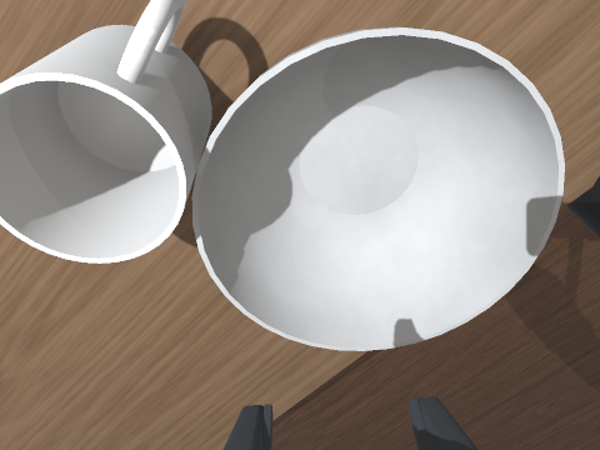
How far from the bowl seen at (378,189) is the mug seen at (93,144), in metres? 0.182
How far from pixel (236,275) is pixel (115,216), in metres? 0.075
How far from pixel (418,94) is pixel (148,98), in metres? 0.155
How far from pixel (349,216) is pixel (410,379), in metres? 1.402
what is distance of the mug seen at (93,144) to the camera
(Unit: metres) 0.292
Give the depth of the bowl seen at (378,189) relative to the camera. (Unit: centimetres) 31.7
